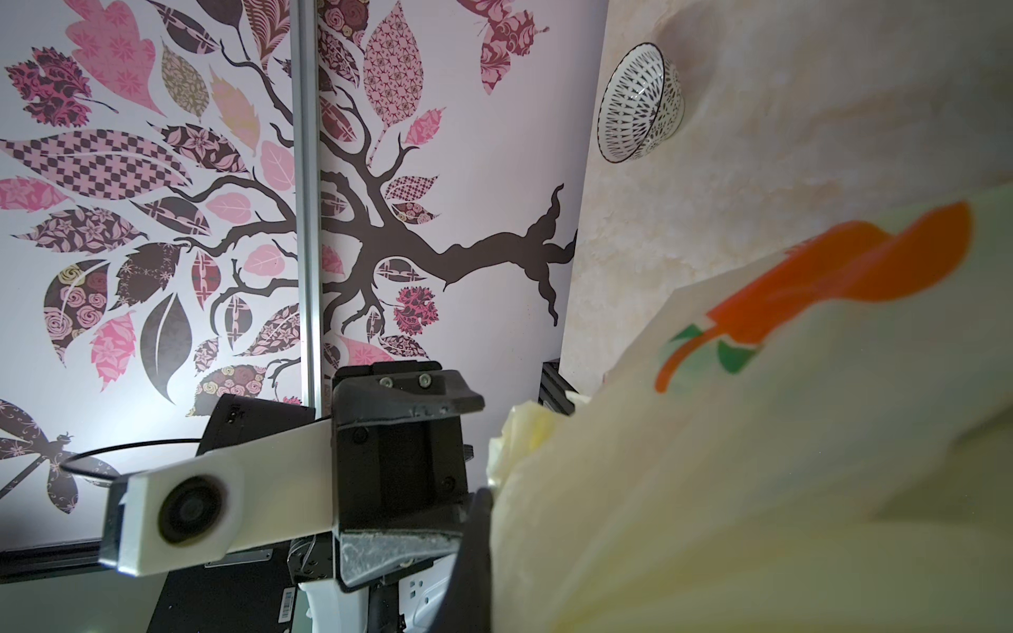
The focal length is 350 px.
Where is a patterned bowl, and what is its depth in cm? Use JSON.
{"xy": [631, 126], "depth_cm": 44.8}
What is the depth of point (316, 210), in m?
0.53
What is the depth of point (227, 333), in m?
0.56
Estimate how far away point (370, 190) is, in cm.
57.0
